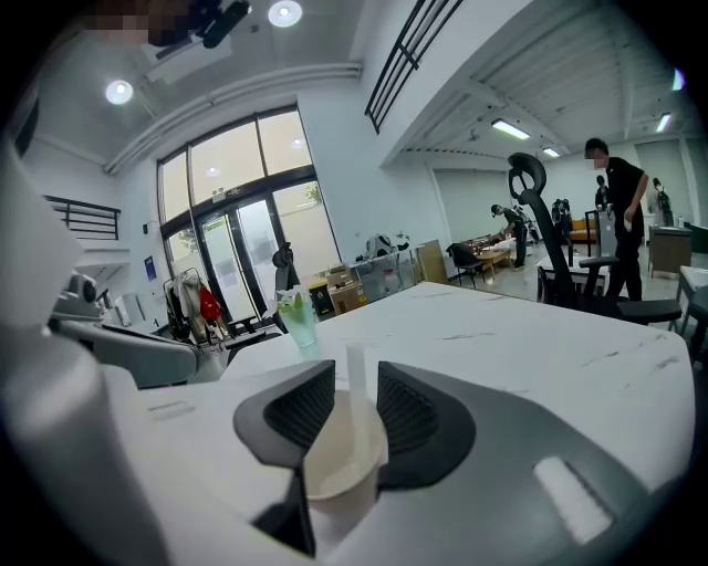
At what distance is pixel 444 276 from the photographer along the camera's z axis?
10.020ft

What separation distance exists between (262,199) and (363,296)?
98.07 inches

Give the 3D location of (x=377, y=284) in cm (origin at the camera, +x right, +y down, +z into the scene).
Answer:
(33.5, 6.4, 256.5)

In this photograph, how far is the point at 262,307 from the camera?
112.93 inches

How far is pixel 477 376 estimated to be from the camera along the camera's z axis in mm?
169

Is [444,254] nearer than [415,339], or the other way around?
[415,339]

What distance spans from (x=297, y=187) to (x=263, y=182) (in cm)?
62.3

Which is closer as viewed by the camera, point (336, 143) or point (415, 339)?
point (415, 339)

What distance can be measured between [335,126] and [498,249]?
157.05 inches

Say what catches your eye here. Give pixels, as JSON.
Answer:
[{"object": "cup", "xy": [344, 457]}, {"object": "white straw", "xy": [354, 366]}]

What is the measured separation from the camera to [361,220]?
2790 mm

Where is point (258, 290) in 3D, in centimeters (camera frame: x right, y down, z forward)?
(-180.2, 17.8, 281.8)

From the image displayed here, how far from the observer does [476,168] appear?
2978 mm

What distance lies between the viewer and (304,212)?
284.5cm

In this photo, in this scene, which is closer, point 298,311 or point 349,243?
point 298,311

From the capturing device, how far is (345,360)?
0.298 metres

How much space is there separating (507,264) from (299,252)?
4163 mm

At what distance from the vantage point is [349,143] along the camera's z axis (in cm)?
253.8
